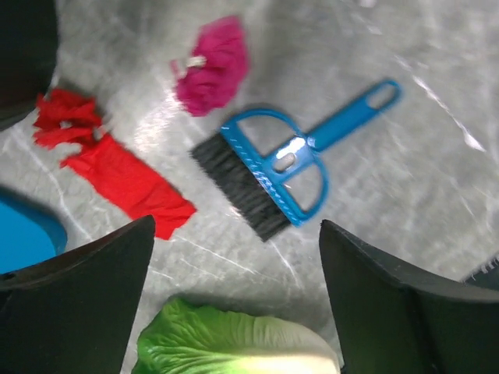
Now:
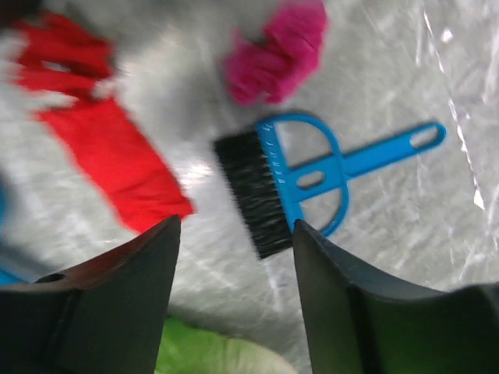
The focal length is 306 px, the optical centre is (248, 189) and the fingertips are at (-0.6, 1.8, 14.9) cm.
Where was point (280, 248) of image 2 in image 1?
[278, 228]
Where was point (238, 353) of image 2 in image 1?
[265, 327]
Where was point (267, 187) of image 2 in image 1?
[248, 177]
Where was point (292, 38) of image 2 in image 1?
[216, 53]
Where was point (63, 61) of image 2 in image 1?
[67, 120]
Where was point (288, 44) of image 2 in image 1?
[214, 58]
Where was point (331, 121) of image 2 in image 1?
[286, 107]
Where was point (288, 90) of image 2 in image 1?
[227, 95]
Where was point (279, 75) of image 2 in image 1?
[217, 84]
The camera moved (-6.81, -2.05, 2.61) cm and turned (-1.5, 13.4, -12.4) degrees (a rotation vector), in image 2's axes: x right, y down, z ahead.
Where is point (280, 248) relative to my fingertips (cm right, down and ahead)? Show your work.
Same point in image 1: (278, 228)
Lens distortion: small
With the camera's turn undone = (278, 228) rotated by (1.5, -13.4, 12.4) degrees = (198, 218)
Parallax in x = 198 - 280 = -82 px
Pixels from centre = 198 - 248 = -50 px
Depth = (focal length · move right - pixels from centre · move ahead) / parallax = (306 · (-6.81) - (-50) · 2.61) / (-82) = (-2083.86 - (-130.5)) / (-82) = -1953.36 / (-82) = 23.8 cm
Right of the camera = (x - centre x) · depth / focal length = (280 - 248) · 23.8 / 306 = 2.5 cm
Down from the camera = (y - centre y) · depth / focal length = (248 - 189) · 23.8 / 306 = 4.6 cm
From the fingertips = (right, down, depth) - fingertips = (2.5, 4.6, 23.8) - (-0.6, 1.8, 14.9) = (3.1, 2.8, 8.9) cm
Between the fingers? no
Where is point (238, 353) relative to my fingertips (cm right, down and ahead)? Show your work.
Same point in image 1: (265, 327)
Lens distortion: small
With the camera's turn undone = (265, 327) rotated by (1.5, -13.4, 12.4) degrees = (164, 314)
Parallax in x = 164 - 238 = -74 px
Pixels from centre = 164 - 248 = -84 px
Depth = (focal length · move right - pixels from centre · move ahead) / parallax = (306 · (-6.81) - (-84) · 2.61) / (-74) = (-2083.86 - (-219.24)) / (-74) = -1864.62 / (-74) = 25.2 cm
Right of the camera = (x - centre x) · depth / focal length = (238 - 248) · 25.2 / 306 = -0.8 cm
Down from the camera = (y - centre y) · depth / focal length = (353 - 189) · 25.2 / 306 = 13.5 cm
From the fingertips = (right, down, depth) - fingertips = (-0.8, 13.5, 25.2) - (-0.6, 1.8, 14.9) = (-0.2, 11.7, 10.3) cm
Between the fingers? no
